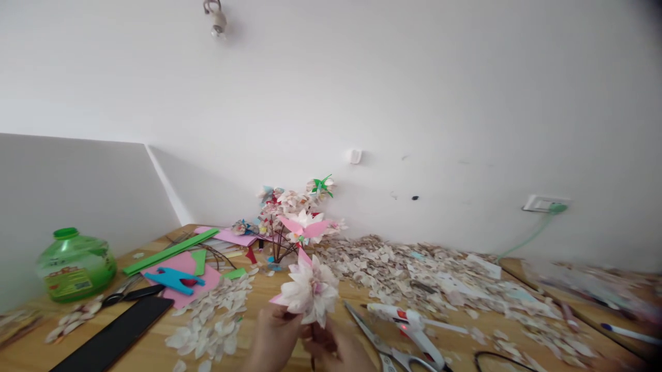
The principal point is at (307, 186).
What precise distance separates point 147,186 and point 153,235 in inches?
11.29

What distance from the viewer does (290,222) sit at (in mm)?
265

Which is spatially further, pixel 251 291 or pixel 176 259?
pixel 176 259

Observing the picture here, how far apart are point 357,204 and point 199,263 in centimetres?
55.3

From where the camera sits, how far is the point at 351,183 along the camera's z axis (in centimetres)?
57.6

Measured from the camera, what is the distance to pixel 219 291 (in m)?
0.390

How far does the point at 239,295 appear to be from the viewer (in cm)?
38.5

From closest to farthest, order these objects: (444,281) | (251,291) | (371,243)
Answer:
(251,291) < (444,281) < (371,243)

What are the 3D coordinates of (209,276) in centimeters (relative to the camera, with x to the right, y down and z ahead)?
(-25.8, 31.5, 43.2)

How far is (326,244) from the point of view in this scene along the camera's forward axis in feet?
2.040

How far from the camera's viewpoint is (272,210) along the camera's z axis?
1.791 ft

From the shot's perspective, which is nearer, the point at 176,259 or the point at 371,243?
the point at 176,259

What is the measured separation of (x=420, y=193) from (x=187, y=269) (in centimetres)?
78.2

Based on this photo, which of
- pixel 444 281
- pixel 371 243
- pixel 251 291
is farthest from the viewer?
pixel 371 243

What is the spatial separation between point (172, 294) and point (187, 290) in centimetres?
3.3

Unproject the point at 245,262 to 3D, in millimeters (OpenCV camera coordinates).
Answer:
(-187, 307, 498)

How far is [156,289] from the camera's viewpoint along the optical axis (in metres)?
0.386

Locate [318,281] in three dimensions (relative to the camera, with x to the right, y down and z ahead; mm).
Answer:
(16, 172, 222)

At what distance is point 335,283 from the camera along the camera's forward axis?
24.0 cm

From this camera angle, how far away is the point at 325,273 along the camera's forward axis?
9.21 inches

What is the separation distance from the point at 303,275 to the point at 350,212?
438 mm

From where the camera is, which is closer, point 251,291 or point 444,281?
point 251,291

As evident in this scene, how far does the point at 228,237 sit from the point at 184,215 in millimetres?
280
